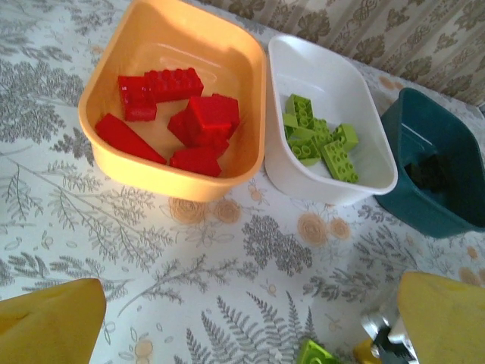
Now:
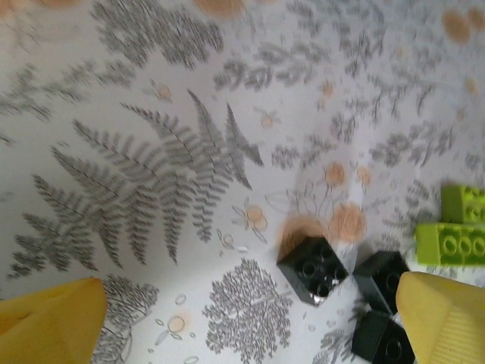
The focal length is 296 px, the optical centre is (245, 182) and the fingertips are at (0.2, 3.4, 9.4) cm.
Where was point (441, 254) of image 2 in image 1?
out of view
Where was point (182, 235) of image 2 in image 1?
out of view
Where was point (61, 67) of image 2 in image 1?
[219, 259]
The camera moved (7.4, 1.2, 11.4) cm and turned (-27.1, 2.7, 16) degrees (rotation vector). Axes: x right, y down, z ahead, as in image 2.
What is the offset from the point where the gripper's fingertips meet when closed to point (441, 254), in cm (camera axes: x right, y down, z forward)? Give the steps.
Same point in image 1: out of view, so can't triangulate
Estimated depth ≈ 22.3 cm
Right of the camera ≈ 15.0 cm
Down from the camera ≈ 5.5 cm
Offset = (right, down, depth) - fingertips = (15.0, 5.5, 22.3) - (0.2, 3.4, 9.4) = (14.8, 2.1, 12.9) cm
Between the fingers? no
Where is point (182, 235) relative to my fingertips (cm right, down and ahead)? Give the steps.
Same point in image 1: out of view, so can't triangulate
Estimated depth ≈ 18.0 cm
Right of the camera = (x - centre x) * depth / focal length = (182 - 245) * 18.0 / 296 = -3.8 cm
Down from the camera = (y - centre y) * depth / focal length = (235 - 182) * 18.0 / 296 = 3.2 cm
Offset = (right, down, depth) - fingertips = (-3.8, 3.2, 18.0) - (0.2, 3.4, 9.4) = (-4.0, -0.2, 8.6) cm
Between the fingers? no
